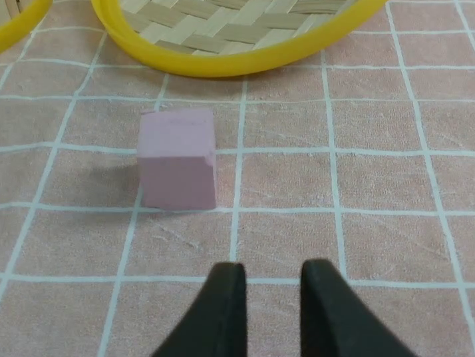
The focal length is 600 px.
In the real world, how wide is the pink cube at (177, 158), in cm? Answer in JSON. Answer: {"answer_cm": 3.5}
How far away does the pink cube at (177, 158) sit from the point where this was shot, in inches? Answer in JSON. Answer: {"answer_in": 10.7}
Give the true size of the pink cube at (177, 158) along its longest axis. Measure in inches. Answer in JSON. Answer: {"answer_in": 1.9}
